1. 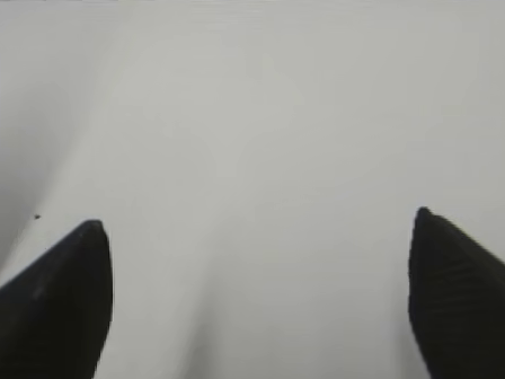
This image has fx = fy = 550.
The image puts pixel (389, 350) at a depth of 0.205 m.
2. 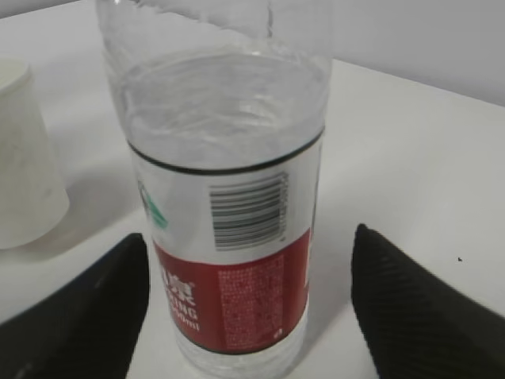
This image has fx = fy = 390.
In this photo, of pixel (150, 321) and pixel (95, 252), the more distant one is pixel (95, 252).
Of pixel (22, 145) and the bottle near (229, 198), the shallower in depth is the bottle near (229, 198).
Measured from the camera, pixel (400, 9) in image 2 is 0.400 m away.
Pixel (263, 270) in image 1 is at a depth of 0.234 m.
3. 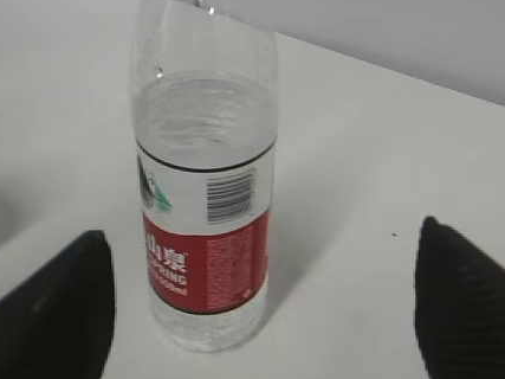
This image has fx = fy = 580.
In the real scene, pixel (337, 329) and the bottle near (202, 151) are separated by 0.149 m, point to point.
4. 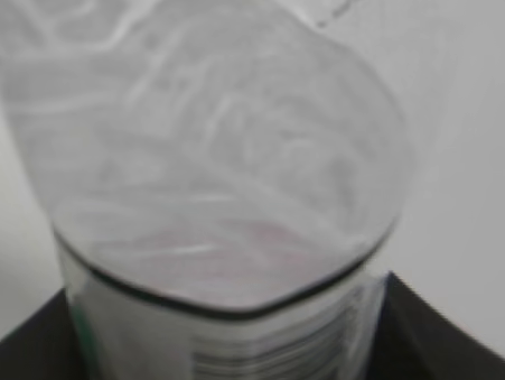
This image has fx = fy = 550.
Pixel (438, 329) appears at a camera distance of 0.086 m.
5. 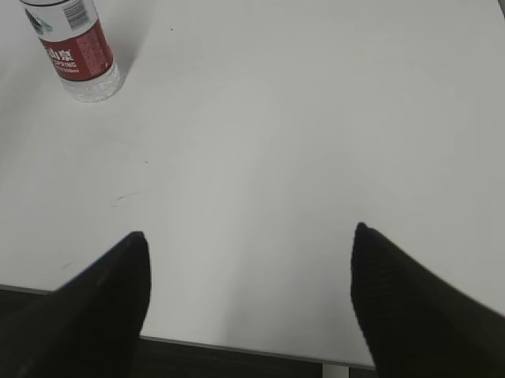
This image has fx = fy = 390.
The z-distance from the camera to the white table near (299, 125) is 0.427 m.
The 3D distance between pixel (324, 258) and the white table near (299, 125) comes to 0.154 m.
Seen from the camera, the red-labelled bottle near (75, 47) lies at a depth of 0.379 m.
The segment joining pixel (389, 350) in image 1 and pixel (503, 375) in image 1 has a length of 0.126 m.
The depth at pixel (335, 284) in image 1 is 0.226 m.
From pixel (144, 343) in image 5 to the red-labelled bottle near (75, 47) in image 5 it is 0.281 m.
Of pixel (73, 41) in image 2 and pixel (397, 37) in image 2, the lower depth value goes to pixel (397, 37) in image 2.
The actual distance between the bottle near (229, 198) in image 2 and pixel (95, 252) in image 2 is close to 0.171 m.
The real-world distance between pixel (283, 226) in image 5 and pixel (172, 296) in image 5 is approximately 0.115 m.
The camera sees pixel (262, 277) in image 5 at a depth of 0.334 m.
